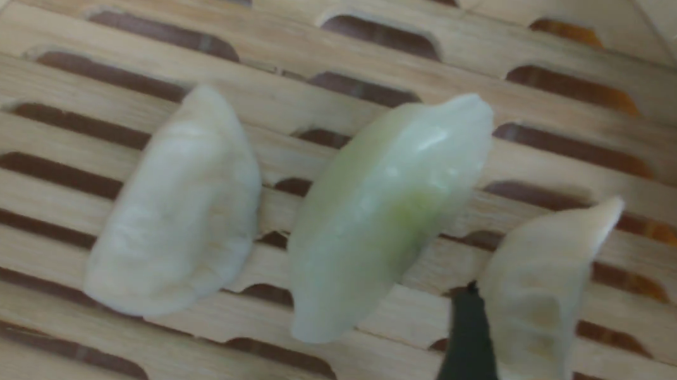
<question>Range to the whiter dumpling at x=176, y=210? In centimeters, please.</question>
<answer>It's roughly 13.5 centimeters from the lens.</answer>
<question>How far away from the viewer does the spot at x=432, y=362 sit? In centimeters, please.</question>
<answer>Approximately 14.1 centimeters.</answer>
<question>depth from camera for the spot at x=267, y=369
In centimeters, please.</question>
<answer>That's 14.4 centimeters.</answer>
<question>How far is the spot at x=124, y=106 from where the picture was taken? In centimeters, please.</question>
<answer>The depth is 14.7 centimeters.</answer>
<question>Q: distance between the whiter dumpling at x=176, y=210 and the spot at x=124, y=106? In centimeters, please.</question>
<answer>I'd say 3.2 centimeters.</answer>
